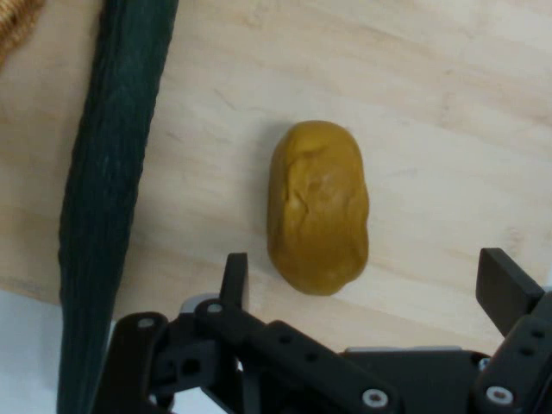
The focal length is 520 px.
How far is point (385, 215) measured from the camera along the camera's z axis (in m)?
0.273

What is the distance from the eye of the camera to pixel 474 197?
279 mm

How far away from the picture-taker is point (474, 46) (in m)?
0.276

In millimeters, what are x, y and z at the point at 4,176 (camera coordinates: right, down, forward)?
(-133, -15, 257)

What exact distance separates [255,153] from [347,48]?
0.072 metres

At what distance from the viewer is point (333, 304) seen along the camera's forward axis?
27.1 cm

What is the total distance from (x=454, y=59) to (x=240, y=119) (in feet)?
0.384

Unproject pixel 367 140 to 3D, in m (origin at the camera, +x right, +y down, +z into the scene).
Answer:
(0.047, -0.034, 0.271)

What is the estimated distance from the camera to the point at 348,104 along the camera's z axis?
269mm

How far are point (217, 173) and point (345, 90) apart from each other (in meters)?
0.078

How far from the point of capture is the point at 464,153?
0.910 feet

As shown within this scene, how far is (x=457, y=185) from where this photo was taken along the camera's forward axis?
277 mm

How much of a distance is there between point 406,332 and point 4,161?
22.1 cm

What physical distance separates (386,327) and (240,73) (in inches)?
5.98

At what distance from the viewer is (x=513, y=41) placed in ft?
0.912

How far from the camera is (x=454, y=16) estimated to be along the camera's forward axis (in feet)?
0.901

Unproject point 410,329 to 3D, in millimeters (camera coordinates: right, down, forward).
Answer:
(71, 65, 278)

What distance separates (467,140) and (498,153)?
0.019 metres
